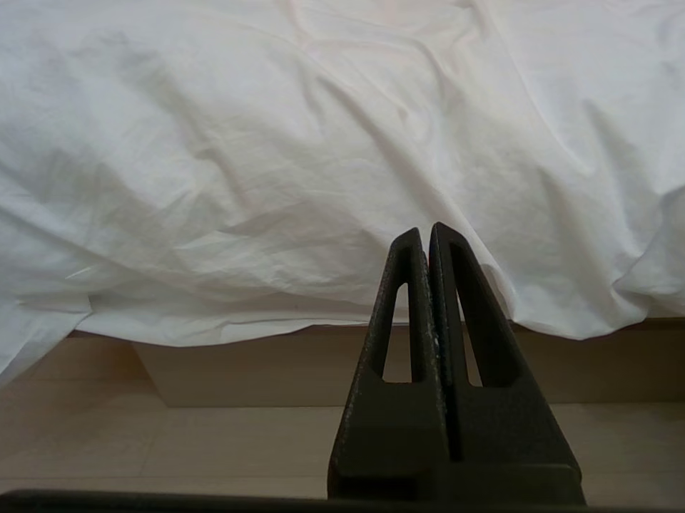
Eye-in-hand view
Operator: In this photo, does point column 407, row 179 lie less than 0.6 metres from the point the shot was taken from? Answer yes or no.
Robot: yes
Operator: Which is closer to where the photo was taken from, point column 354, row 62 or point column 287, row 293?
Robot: point column 354, row 62
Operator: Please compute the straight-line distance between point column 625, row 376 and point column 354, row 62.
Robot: 0.674 metres
